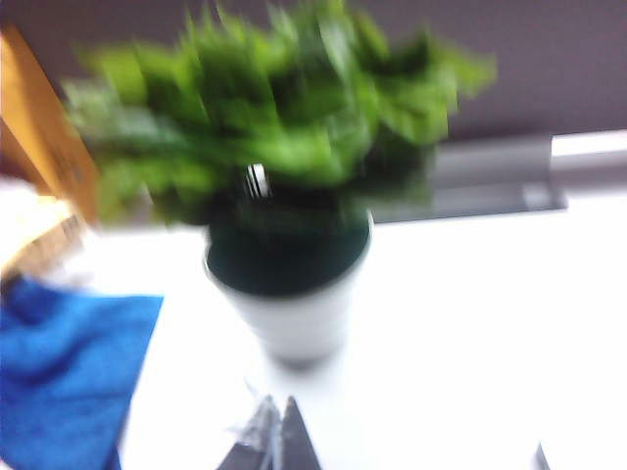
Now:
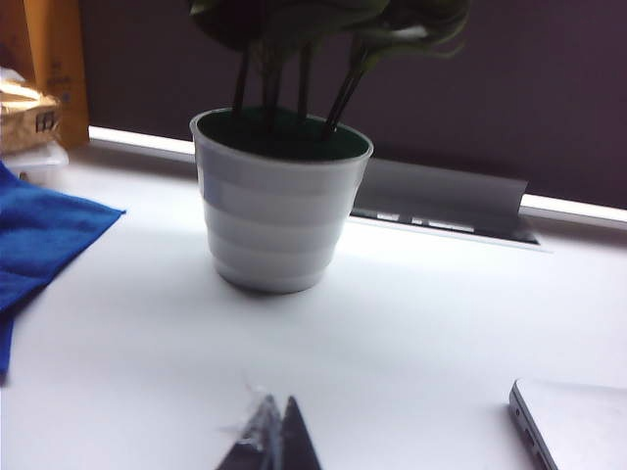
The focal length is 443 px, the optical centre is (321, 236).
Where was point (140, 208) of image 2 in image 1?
[179, 281]
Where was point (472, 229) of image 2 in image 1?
[499, 211]
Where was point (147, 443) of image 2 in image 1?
out of view
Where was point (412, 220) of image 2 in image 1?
[437, 212]
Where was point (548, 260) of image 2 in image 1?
[581, 238]
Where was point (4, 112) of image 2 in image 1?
[32, 238]
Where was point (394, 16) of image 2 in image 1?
[362, 189]
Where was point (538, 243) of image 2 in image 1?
[571, 211]
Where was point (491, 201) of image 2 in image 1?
[517, 164]
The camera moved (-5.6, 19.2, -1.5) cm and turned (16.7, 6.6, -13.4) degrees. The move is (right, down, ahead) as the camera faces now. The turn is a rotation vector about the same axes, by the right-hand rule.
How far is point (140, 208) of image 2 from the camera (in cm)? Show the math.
Match in image 1: (179, 281)
Lens distortion: small
With the camera's turn undone = (179, 281) rotated by (-16.7, -6.6, 13.4) degrees = (85, 378)
Disparity in y = 378 - 208 = 170 px
Pixels from centre = 378 - 236 = 142 px
Depth = (focal length · move down - pixels from centre · move ahead) / disparity = (443 · 19.2 - 142 · (-1.5)) / 170 = (8505.6 - (-213)) / 170 = 8718.6 / 170 = 51.3 cm
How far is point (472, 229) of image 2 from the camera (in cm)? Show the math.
Match in image 1: (499, 211)
Lens distortion: small
With the camera's turn undone = (499, 211) rotated by (-16.7, -6.6, 13.4) degrees = (434, 376)
Disparity in y = 376 - 229 = 147 px
Pixels from centre = 376 - 236 = 140 px
Depth = (focal length · move down - pixels from centre · move ahead) / disparity = (443 · 19.2 - 140 · (-1.5)) / 147 = (8505.6 - (-210)) / 147 = 8715.6 / 147 = 59.3 cm
